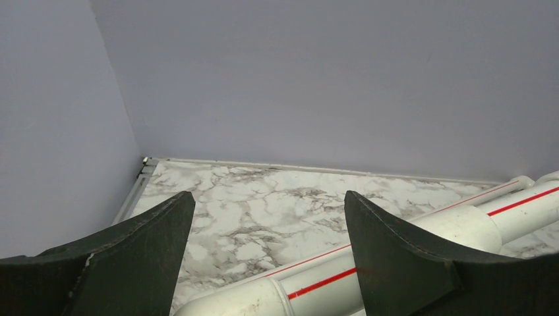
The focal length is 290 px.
The lateral shift required before the jaws line up with the red-striped pipe located at (316, 280) is 2 cm right.
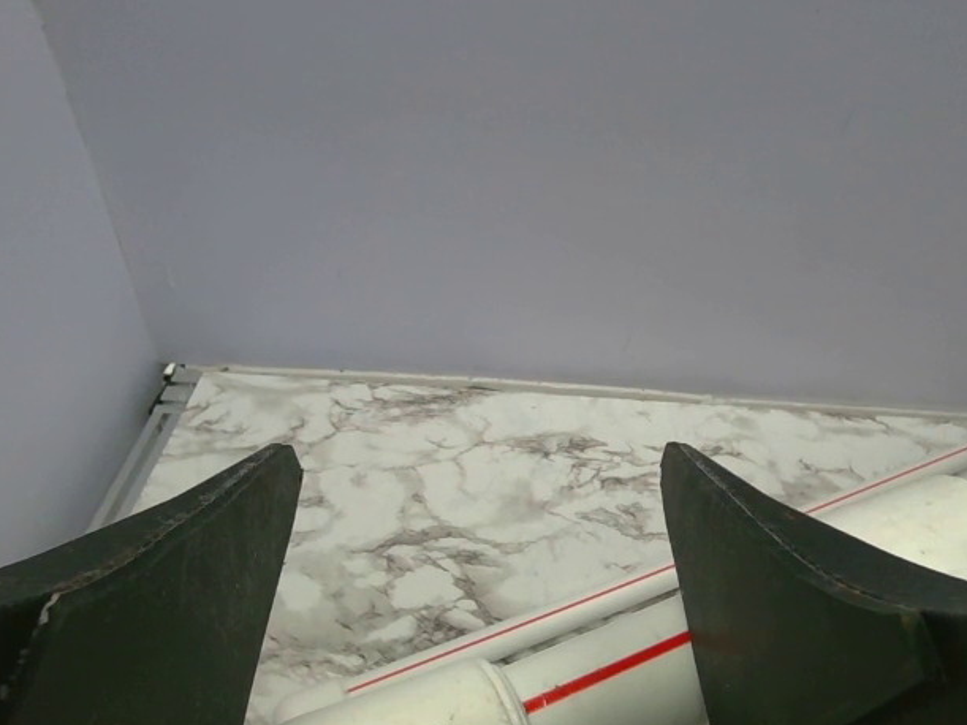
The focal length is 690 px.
The lateral shift required before the jaws line up with the white pipe located at (926, 526) is 10 cm right.
